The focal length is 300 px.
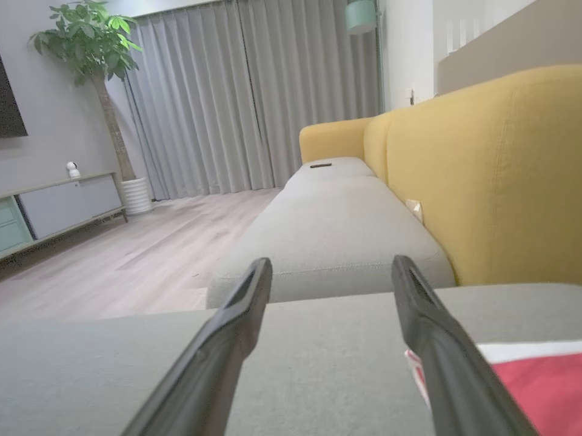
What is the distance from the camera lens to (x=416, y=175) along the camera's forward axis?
0.945m

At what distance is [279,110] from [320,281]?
11.085ft

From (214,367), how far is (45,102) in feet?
11.731

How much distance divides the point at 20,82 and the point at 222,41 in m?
1.917

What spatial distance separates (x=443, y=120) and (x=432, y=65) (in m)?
1.177

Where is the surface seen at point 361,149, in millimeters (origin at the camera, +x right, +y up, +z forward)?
(649, 629, 2761)

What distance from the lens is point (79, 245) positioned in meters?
2.526

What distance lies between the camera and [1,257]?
1.965 m

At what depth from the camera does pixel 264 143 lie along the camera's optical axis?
382.1 centimetres

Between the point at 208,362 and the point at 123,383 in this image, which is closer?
the point at 208,362

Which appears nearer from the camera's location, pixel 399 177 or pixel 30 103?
pixel 399 177

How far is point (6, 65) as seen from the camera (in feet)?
8.226

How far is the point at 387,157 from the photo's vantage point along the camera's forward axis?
1546mm

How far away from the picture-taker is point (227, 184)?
13.175 feet

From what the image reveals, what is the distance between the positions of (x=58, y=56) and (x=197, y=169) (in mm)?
1632

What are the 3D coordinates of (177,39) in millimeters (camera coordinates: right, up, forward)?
(-1261, 1999, 3649)

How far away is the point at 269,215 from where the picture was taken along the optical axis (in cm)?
103.6

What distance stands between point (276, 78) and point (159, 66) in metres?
1.352

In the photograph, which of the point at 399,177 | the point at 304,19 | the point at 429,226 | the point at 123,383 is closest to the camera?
the point at 123,383

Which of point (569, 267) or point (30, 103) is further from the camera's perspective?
point (30, 103)

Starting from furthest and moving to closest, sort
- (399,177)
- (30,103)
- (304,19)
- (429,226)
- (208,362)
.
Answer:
1. (304,19)
2. (30,103)
3. (399,177)
4. (429,226)
5. (208,362)

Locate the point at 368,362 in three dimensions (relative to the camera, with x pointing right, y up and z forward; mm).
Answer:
(78, -147, 286)

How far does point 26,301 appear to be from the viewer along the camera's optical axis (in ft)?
5.226
